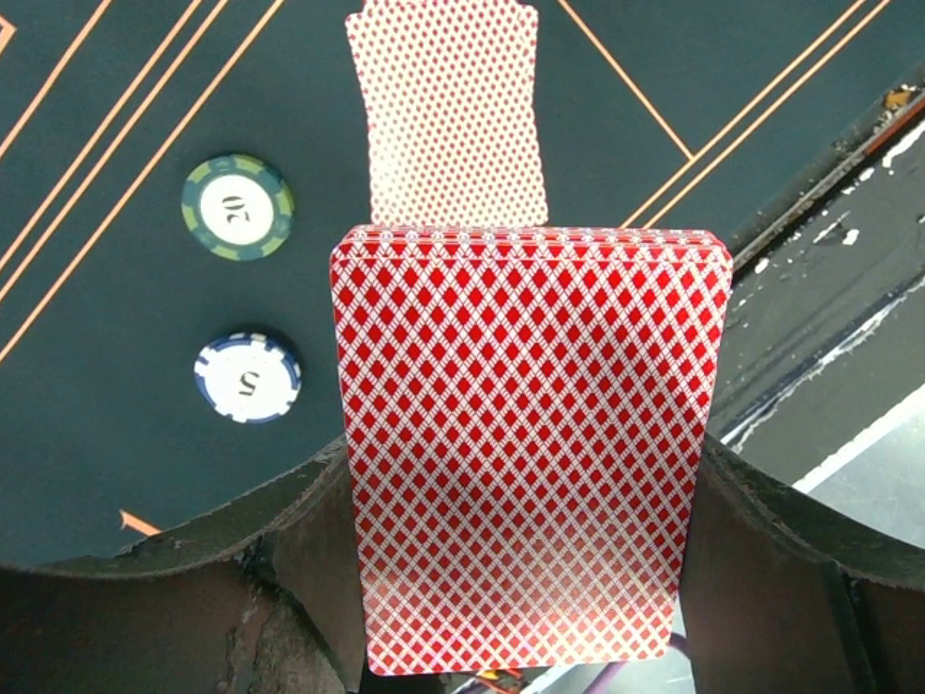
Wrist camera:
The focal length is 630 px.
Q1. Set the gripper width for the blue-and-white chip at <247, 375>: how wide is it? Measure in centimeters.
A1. 4.2 cm

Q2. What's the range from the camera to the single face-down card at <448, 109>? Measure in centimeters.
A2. 24.0 cm

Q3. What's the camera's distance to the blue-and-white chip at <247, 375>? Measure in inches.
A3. 10.4 in

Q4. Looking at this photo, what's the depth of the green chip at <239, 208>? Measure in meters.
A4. 0.240 m

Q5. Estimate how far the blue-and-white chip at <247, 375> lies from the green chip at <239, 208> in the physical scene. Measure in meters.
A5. 0.070 m

